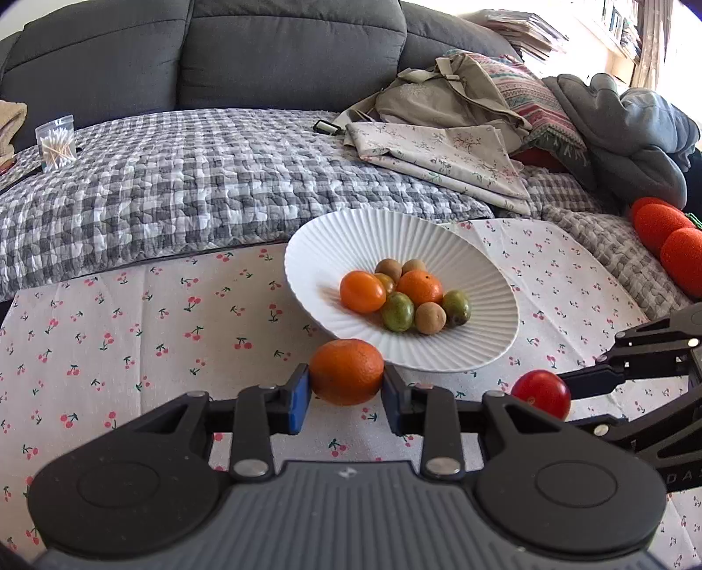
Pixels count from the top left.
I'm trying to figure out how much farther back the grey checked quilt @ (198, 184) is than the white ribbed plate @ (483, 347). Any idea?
Looks like 9 cm.
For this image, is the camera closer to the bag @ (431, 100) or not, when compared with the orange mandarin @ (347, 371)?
no
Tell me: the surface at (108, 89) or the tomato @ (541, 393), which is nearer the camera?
Closer: the tomato @ (541, 393)
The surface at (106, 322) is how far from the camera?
Approximately 24 cm.
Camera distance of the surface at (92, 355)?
Roughly 21 cm from the viewpoint.
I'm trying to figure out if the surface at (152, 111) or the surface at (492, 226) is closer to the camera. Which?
It's the surface at (492, 226).
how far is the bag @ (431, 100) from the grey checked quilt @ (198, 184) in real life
It's about 58 cm.
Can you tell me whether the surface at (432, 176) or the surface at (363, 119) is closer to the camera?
The surface at (432, 176) is nearer the lens.
